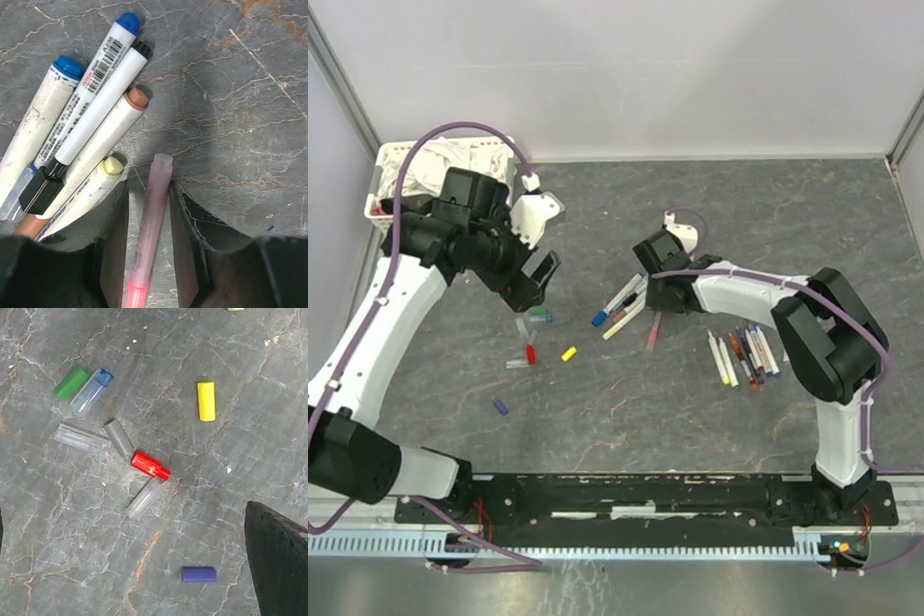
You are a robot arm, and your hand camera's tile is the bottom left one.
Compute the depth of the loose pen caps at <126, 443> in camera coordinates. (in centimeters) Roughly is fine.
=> roughly 34 centimeters
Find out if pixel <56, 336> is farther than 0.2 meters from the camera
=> yes
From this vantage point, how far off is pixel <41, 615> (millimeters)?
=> roughly 391 millimeters
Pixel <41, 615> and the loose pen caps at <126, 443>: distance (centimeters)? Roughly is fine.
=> roughly 19 centimeters
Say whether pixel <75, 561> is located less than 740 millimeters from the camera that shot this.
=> yes
